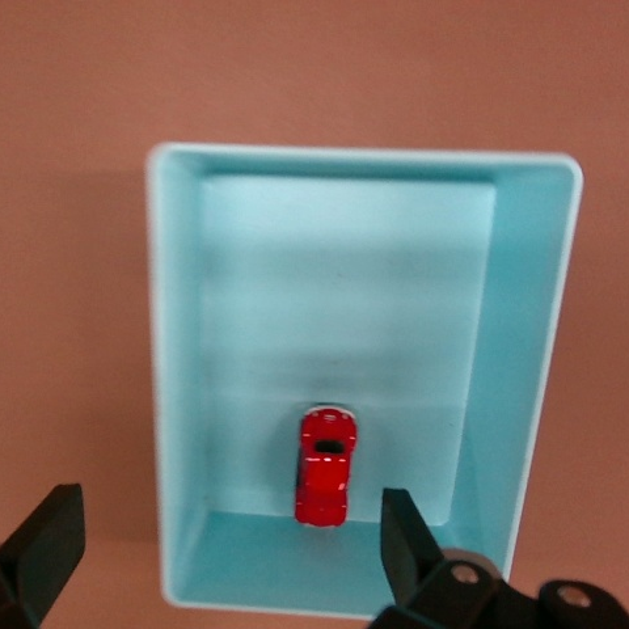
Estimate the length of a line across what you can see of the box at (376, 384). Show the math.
Physical size ≈ 25.0 cm
Edge pixels: (154, 378), (543, 389)
Apparent size = √((543 − 154)² + (389 − 378)²) = 389 px
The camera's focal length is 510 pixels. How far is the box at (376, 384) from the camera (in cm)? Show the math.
Depth = focal length × physical size / apparent size = 510 × 25.0 / 389 = 32.8 cm
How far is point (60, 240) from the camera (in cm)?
40.9
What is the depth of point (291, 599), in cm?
37.5
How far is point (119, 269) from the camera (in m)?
0.413
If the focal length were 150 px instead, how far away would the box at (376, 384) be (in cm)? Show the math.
Depth = focal length × physical size / apparent size = 150 × 25.0 / 389 = 9.6 cm
